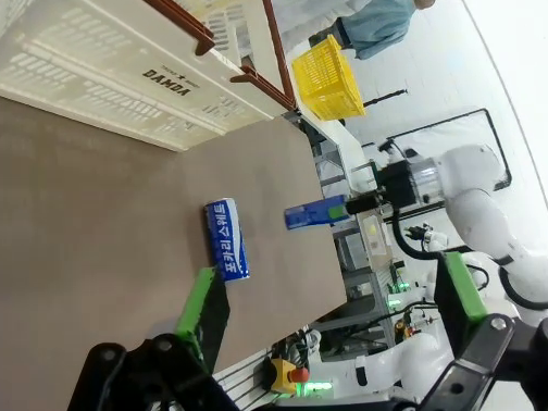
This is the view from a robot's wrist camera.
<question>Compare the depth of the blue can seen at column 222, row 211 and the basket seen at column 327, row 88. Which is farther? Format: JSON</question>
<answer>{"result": "basket"}</answer>
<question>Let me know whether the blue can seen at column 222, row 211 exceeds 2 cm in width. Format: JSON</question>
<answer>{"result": true}</answer>
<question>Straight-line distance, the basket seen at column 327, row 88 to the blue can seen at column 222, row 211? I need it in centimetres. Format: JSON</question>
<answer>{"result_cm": 103.6}</answer>
